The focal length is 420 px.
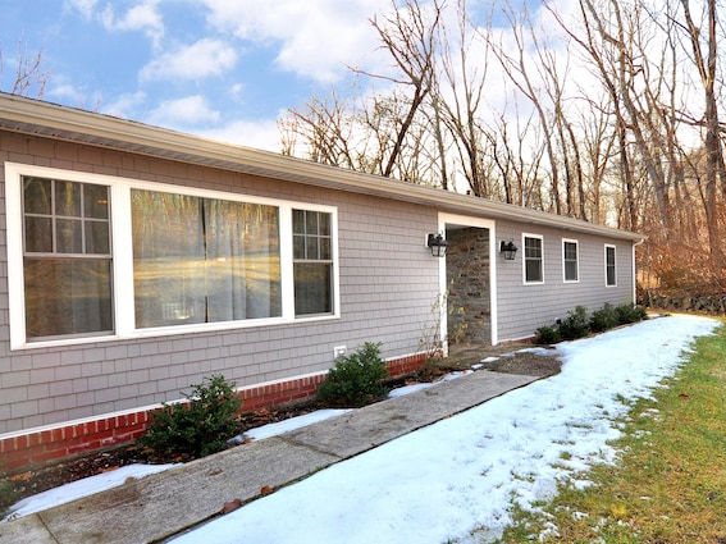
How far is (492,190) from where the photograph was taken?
746 inches

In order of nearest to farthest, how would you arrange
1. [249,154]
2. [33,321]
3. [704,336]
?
[33,321] → [249,154] → [704,336]

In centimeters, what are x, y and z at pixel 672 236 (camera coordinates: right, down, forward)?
(1112, -129, 1550)

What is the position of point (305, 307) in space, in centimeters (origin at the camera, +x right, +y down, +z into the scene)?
(-70, 43, 503)

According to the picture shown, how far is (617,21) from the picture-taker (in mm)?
16980

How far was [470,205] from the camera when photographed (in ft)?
22.8

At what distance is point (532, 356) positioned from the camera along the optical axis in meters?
6.86

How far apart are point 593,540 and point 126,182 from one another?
4.16 metres

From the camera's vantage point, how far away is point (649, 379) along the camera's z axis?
5.40m

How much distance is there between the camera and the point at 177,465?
10.4ft

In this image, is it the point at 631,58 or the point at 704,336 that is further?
the point at 631,58

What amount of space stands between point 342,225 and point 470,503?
354 cm

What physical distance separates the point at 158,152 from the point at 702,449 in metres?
5.09

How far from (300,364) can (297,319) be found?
0.52 meters

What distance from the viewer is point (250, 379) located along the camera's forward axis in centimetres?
441

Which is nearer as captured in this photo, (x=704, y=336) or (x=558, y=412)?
(x=558, y=412)

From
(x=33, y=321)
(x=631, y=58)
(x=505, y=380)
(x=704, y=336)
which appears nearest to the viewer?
(x=33, y=321)

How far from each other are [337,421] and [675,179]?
1737 centimetres

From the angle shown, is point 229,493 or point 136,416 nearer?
point 229,493

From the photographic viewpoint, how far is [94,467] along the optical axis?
126 inches

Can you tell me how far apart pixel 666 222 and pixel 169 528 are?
18.9 meters

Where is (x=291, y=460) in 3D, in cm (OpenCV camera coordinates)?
(-54, 142, 315)

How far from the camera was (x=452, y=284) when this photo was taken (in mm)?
8444
